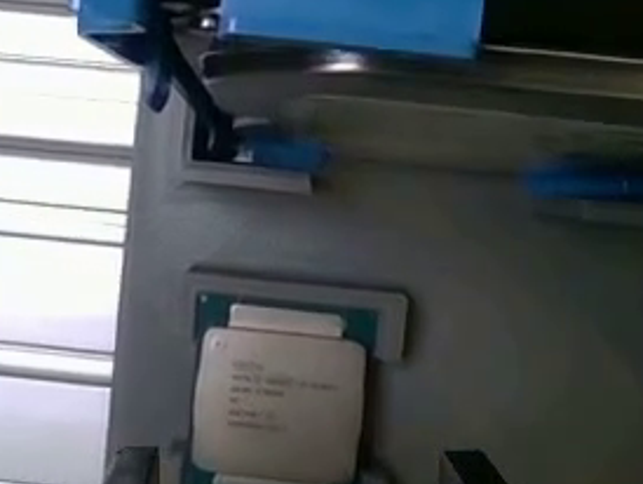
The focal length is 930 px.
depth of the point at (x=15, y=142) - 246 millimetres
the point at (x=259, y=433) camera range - 231 millimetres
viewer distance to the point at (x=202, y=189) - 240 millimetres
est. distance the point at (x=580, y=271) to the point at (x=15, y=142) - 154 millimetres
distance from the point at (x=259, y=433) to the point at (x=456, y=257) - 68 millimetres
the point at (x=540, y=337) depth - 247 millimetres
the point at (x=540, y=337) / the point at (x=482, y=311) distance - 17 millimetres
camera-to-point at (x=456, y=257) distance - 245 millimetres
